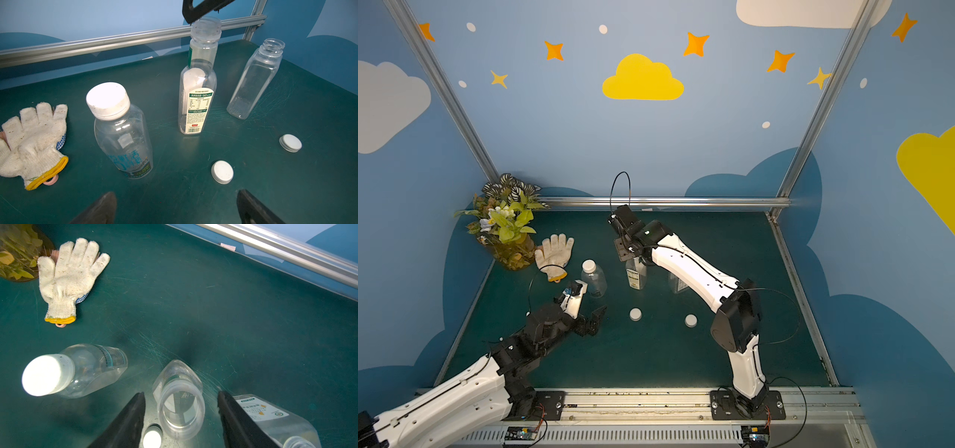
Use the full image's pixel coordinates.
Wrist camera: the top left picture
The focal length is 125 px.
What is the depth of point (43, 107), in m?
0.307
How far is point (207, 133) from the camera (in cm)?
29.4
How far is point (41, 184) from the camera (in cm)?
21.9
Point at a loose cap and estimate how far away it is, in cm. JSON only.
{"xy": [222, 171], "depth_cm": 23.5}
